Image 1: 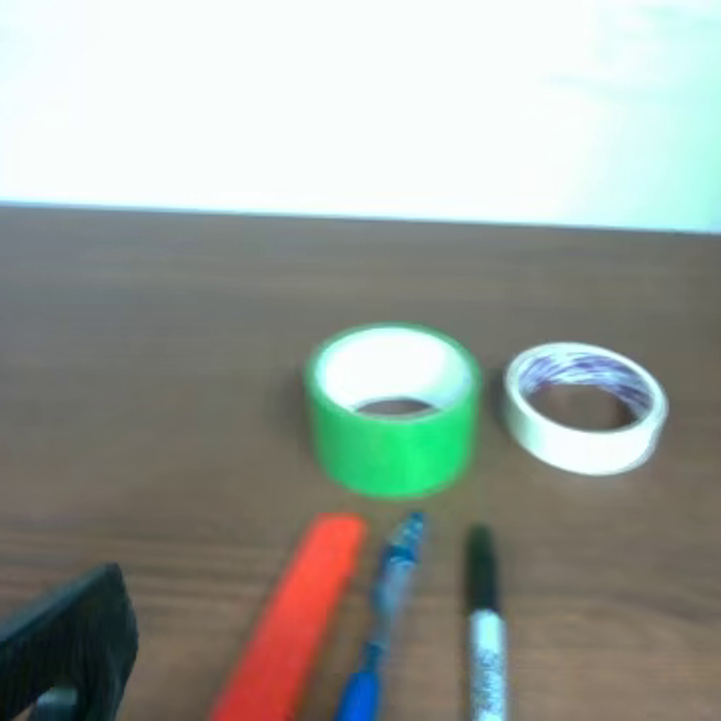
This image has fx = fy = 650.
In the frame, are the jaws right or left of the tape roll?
Left.
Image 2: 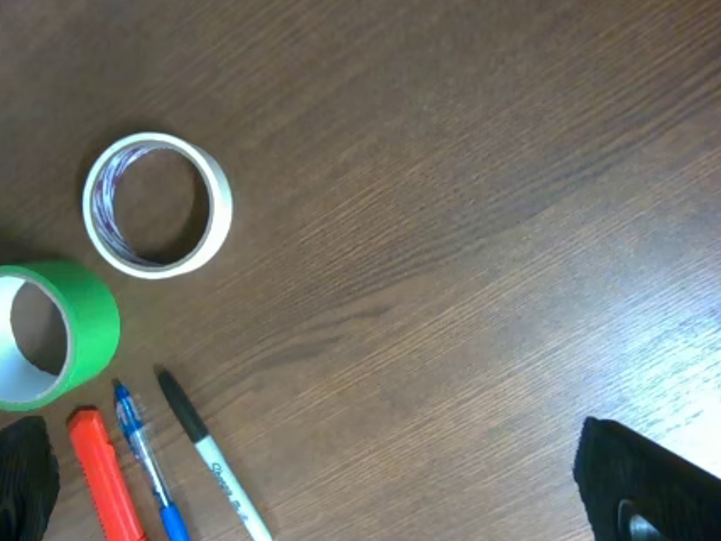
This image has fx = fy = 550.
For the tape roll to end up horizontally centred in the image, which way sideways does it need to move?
Right.
